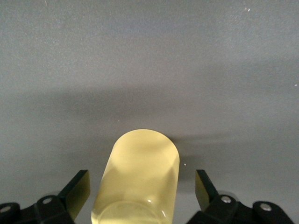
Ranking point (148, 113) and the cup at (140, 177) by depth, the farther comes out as point (148, 113).
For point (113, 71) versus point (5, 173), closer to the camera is point (113, 71).
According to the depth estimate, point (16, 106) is 18.3 cm from the camera.
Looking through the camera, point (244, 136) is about 17.9 cm away.
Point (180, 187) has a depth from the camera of 20.2 cm.
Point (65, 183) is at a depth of 21.0 cm.
